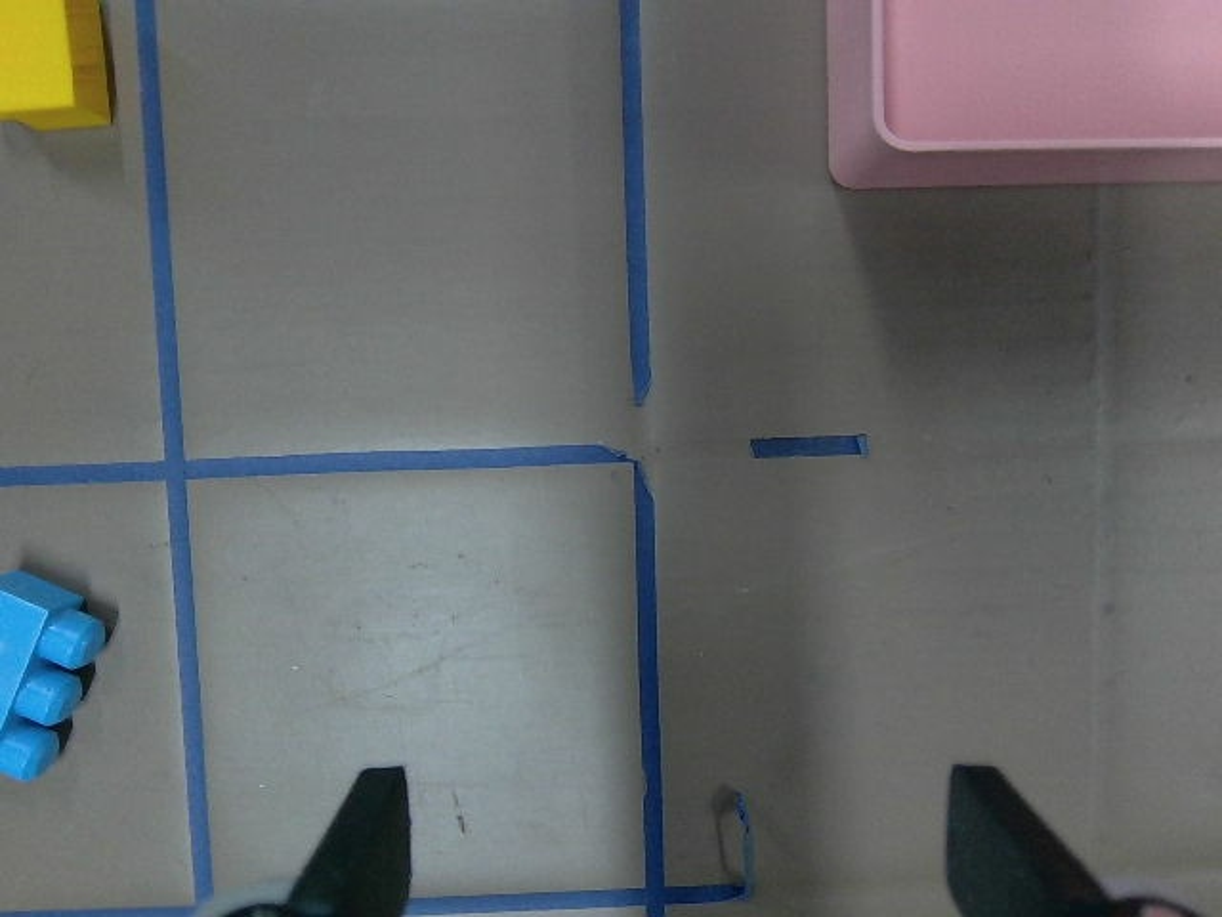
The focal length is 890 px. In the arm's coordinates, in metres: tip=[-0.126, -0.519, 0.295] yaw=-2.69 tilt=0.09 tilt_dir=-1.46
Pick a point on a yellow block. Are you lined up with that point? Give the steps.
Yellow block: pixel (48, 63)
Going straight down, the gripper lands at: (628, 557)
Error right in the picture ~ -0.263 m
Error up in the picture ~ 0.242 m
Picture right, in the arm's axes = (cos(yaw), sin(yaw)) = (cos(-2.69), sin(-2.69)) = (-0.900, -0.436)
Picture up, in the arm's axes = (-sin(yaw), cos(yaw)) = (0.436, -0.900)
Move = error right * picture right + error up * picture up = -0.263 * (-0.900, -0.436) + 0.242 * (0.436, -0.900) = (0.342, -0.103) m
New position = tip + move = (-0.126, -0.519) + (0.342, -0.103) = (0.216, -0.622) m
Distance to move = sqrt(0.342**2 + (-0.103)**2) = 0.357 m
Lined up (within 0.02 m)? 0.357 >= 0.02, so no
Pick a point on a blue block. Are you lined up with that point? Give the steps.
Blue block: pixel (39, 673)
Going straight down, the gripper lands at: (628, 557)
Error right in the picture ~ -0.294 m
Error up in the picture ~ -0.046 m
Picture right, in the arm's axes = (cos(yaw), sin(yaw)) = (cos(-2.69), sin(-2.69)) = (-0.900, -0.436)
Picture up, in the arm's axes = (-sin(yaw), cos(yaw)) = (0.436, -0.900)
Move = error right * picture right + error up * picture up = -0.294 * (-0.900, -0.436) + (-0.046) * (0.436, -0.900) = (0.245, 0.170) m
New position = tip + move = (-0.126, -0.519) + (0.245, 0.170) = (0.119, -0.349) m
Distance to move = sqrt(0.245**2 + 0.170**2) = 0.298 m
Lined up (within 0.02 m)? 0.298 >= 0.02, so no
